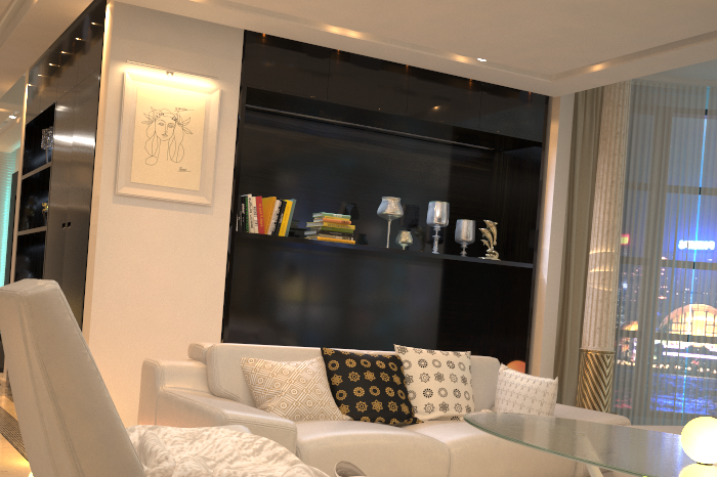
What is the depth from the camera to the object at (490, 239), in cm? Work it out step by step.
Edge pixels: (487, 219), (490, 259)
Physical span parallel to the image plane ≈ 29.8 cm
Span in pixels = √((490 - 487)² + (259 - 219)²) = 40 px
Focal length ≈ 910 px
Depth = focal length · physical span / span in pixels = 910 · 29.8 / 40 = 678.0 cm
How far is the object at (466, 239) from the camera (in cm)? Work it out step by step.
Edge pixels: (465, 219), (464, 255)
Physical span parallel to the image plane ≈ 28.0 cm
Span in pixels = √((465 - 464)² + (255 - 219)²) = 36 px
Depth = focal length · physical span / span in pixels = 910 · 28.0 / 36 = 707.8 cm
